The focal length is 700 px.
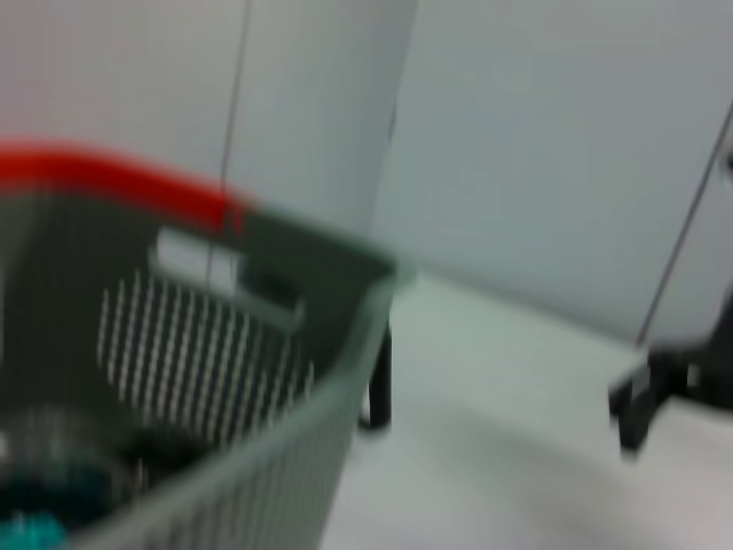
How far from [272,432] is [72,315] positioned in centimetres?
26.0

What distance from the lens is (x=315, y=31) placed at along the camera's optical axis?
2.213 feet

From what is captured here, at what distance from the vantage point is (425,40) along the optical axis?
891 mm

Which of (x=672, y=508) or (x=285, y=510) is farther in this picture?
(x=672, y=508)

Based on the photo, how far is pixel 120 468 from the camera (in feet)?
1.353

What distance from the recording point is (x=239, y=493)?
240 millimetres

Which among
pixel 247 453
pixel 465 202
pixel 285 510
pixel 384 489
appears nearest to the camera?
pixel 247 453

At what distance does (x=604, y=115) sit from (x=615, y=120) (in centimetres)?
1.5

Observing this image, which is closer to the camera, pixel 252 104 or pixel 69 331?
pixel 69 331

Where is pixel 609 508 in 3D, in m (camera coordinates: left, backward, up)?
(-0.182, -0.511, -0.166)

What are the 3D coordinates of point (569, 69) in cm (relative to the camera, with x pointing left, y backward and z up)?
(-25.1, -83.8, 25.1)

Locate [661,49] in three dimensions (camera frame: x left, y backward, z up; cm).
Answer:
(-34.2, -79.7, 26.1)

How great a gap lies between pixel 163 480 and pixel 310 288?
147 millimetres

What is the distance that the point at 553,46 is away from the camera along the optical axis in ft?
2.746

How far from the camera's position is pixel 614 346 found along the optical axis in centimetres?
82.5

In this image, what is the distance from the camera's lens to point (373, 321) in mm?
281

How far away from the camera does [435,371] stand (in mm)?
667

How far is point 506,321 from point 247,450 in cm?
64.4

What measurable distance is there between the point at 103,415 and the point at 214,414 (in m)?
0.086

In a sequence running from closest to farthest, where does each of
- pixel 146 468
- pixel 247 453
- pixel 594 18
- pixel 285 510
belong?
pixel 247 453 → pixel 285 510 → pixel 146 468 → pixel 594 18

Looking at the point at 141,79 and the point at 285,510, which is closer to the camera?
the point at 285,510

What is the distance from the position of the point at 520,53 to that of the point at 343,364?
681 millimetres

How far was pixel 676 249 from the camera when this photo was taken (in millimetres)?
852
